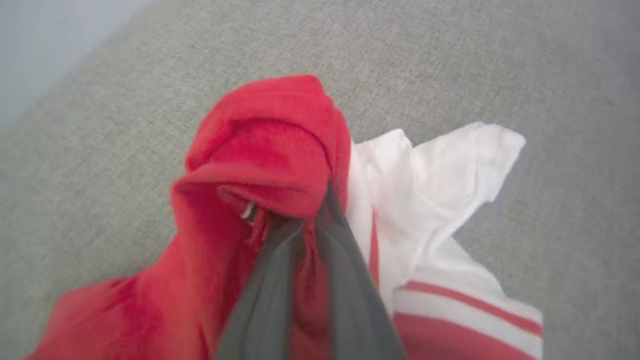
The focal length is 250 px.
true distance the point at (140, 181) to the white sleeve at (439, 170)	13.7 centimeters
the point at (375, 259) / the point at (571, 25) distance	23.1 centimeters
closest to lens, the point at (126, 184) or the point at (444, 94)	the point at (126, 184)
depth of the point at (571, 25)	17.0 centimeters
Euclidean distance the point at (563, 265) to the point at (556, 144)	6.5 centimeters
